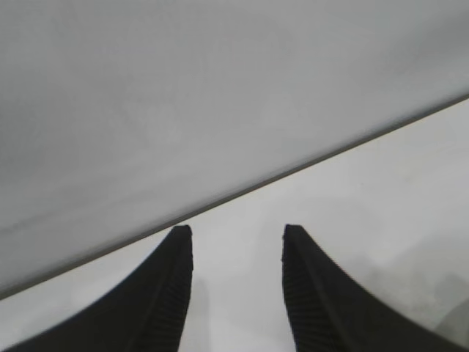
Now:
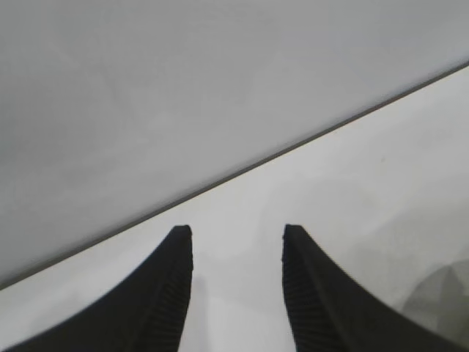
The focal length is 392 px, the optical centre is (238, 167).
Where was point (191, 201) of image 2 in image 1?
[194, 218]
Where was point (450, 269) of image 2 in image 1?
out of view
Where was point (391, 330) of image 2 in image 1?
on the gripper
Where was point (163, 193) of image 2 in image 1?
[165, 208]
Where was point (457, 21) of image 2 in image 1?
out of view
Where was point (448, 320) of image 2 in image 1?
out of view
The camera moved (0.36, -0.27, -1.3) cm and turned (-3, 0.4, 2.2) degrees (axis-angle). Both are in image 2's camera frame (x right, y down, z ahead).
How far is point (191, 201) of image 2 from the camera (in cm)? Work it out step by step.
In image 1: (194, 218)
Lens distortion: small
Corrected for the turn = (194, 218) rotated by (3, -0.4, -2.2) degrees = (193, 199)
Parallax in x = 193 − 191 = 2 px, too small to triangulate
Depth ≈ 35.4 cm
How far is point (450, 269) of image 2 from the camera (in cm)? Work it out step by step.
In image 1: out of view, so can't triangulate
Depth ≈ 31.8 cm
